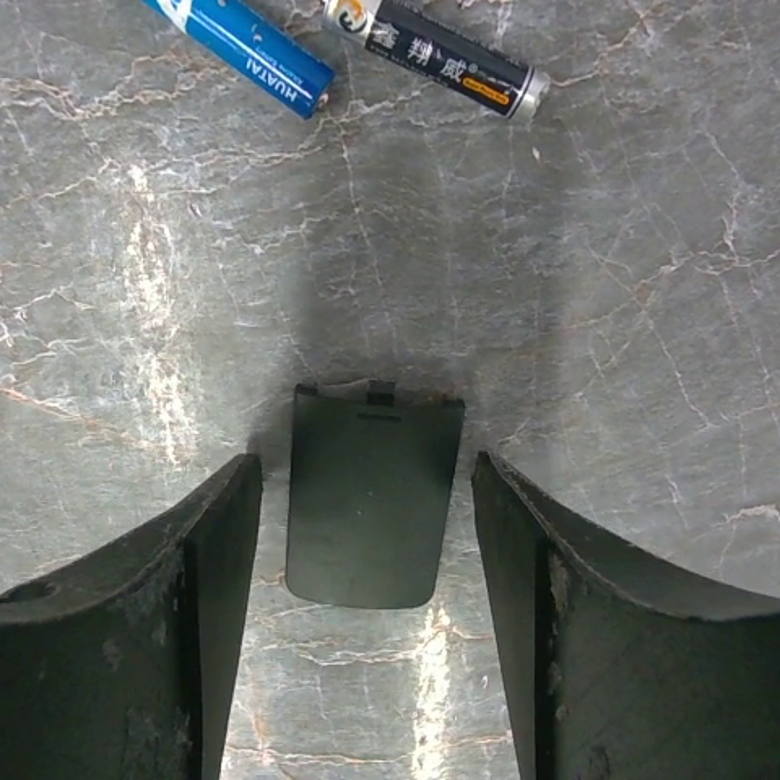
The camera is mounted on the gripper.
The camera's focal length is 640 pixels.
Prompt: Would the dark grey battery cover go between two walls 2 cm apart? Write 1 for yes and 0 for no.
Response: 0

Prompt: Find which of the dark grey battery cover and the blue battery lies farther from the camera.
Response: The dark grey battery cover.

